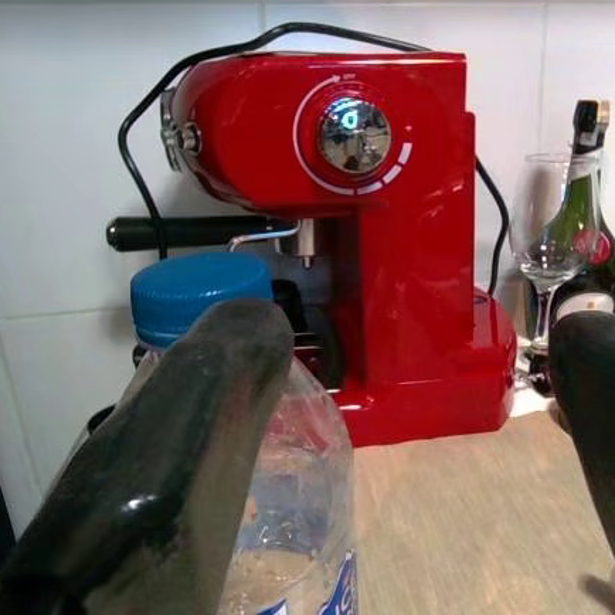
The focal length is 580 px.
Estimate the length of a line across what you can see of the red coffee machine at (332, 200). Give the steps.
Actual size ~ 28.1 cm
Edge pixels: (306, 55), (376, 442)
Apparent size = sqrt((376 - 306)**2 + (442 - 55)**2) = 393 px
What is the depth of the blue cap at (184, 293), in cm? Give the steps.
Actual size ~ 3.1 cm
Edge pixels: (133, 317), (259, 259)
Apparent size = sqrt((259 - 133)**2 + (317 - 259)**2) = 139 px
Depth = focal length * actual size / apparent size = 580 * 3.1 / 139 = 12.9 cm
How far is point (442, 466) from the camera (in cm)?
41.6
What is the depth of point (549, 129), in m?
0.627
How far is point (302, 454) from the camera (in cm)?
12.9
